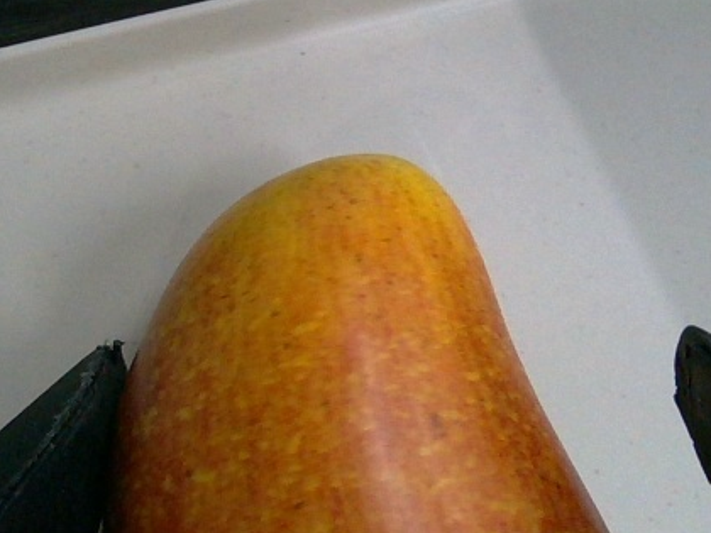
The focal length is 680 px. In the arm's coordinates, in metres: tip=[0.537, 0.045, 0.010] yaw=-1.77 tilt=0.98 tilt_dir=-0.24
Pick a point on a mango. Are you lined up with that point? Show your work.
Mango: at (358, 403)
Where the gripper would land if lowered vertically: (396, 351)
Offset right in the picture: about -0.008 m
Offset up in the picture: about -0.011 m
Picture right, in the arm's axes = (cos(yaw), sin(yaw)) = (cos(-1.77), sin(-1.77)) = (-0.198, -0.980)
Picture up, in the arm's axes = (-sin(yaw), cos(yaw)) = (0.980, -0.198)
Move = offset right * picture right + offset up * picture up = -0.008 * (-0.198, -0.980) + (-0.011) * (0.980, -0.198) = (-0.009, 0.010) m
New position = tip + move = (0.537, 0.045) + (-0.009, 0.010) = (0.528, 0.055) m
Length of the move = sqrt((-0.009)^2 + 0.010^2) = 0.013 m
Lined up (within 0.02 m)? 0.013 < 0.02, so yes
